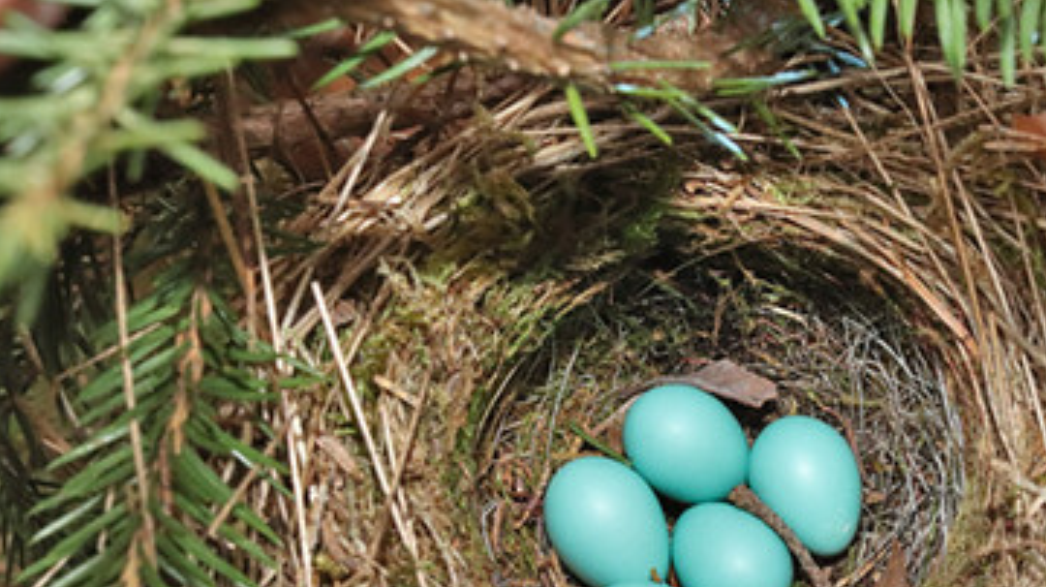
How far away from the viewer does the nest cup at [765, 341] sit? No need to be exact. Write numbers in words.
two hundred forty-four millimetres
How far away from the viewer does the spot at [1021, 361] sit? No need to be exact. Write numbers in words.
two hundred millimetres
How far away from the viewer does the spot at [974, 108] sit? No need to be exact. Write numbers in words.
one hundred eighty-eight millimetres
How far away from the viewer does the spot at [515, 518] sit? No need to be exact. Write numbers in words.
two hundred thirty-seven millimetres
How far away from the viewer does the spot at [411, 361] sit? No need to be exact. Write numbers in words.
two hundred one millimetres
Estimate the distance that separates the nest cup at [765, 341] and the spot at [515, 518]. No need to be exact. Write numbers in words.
forty-seven millimetres
